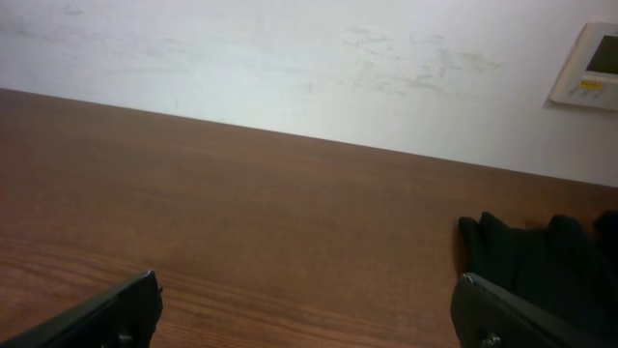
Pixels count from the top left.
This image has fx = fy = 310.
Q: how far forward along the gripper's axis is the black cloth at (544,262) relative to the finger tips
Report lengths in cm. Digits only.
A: 22.2
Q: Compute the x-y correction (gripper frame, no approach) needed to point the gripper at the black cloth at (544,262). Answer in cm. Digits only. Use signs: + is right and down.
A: 28.2, 17.9
